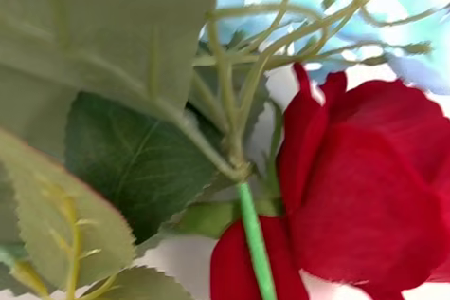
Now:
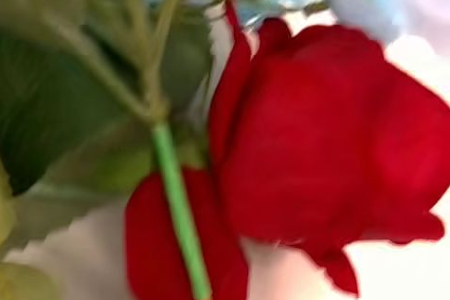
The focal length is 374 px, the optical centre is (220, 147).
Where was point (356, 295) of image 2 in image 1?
out of view
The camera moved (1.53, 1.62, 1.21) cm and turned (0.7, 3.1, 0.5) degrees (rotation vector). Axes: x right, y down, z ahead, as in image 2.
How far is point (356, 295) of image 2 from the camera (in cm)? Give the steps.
In image 1: out of view, so can't triangulate
Depth by eye ≈ 10.5 cm
